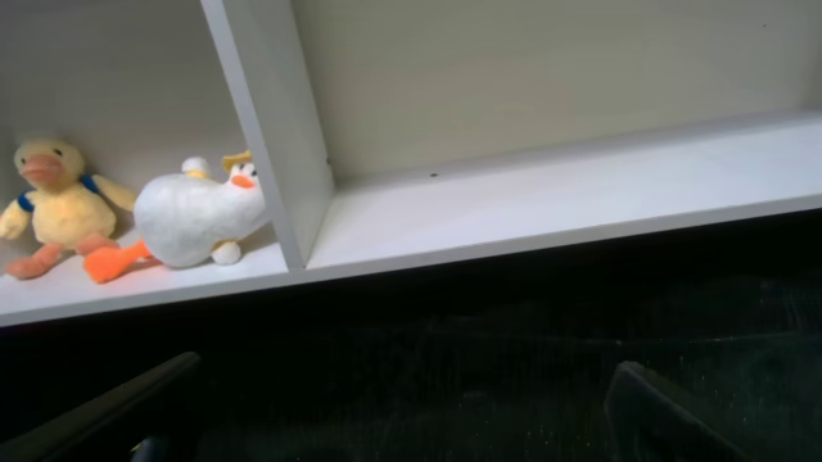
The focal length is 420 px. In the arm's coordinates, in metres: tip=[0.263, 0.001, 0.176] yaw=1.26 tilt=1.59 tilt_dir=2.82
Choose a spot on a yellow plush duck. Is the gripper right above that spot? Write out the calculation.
Yellow plush duck: at (67, 211)
Going straight down, the gripper lands: below the image
Error right in the image ≈ -0.333 m
Error up in the image ≈ 0.277 m
Image right, in the arm's axes = (cos(yaw), sin(yaw)) = (cos(1.26), sin(1.26)) = (0.306, 0.952)
Image up, in the arm's axes = (-sin(yaw), cos(yaw)) = (-0.952, 0.306)
Move = error right * image right + error up * image up = -0.333 * (0.306, 0.952) + 0.277 * (-0.952, 0.306) = (-0.366, -0.232) m
Goal = tip + move = (0.263, 0.001) + (-0.366, -0.232) = (-0.103, -0.231) m
Distance to move = sqrt((-0.366)^2 + (-0.232)^2) = 0.433 m
Lined up (within 0.02 m)? 0.433 >= 0.02, so no
